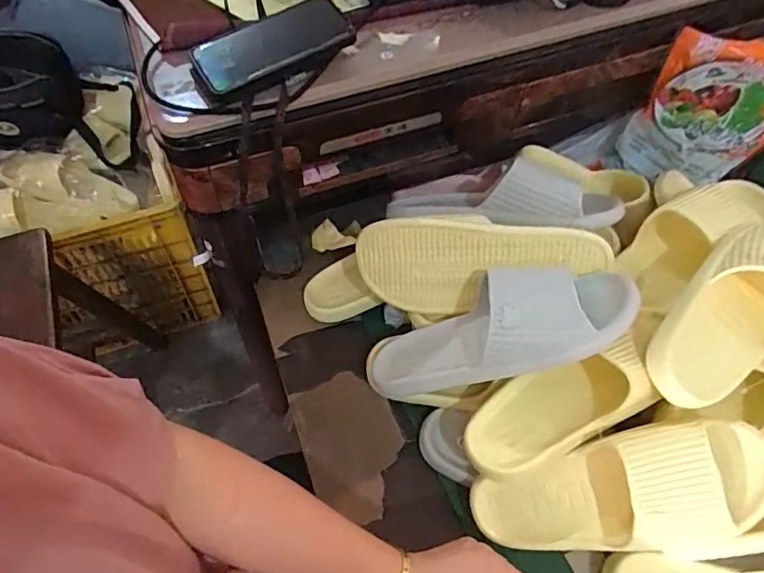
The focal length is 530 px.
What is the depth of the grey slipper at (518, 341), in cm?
53.2
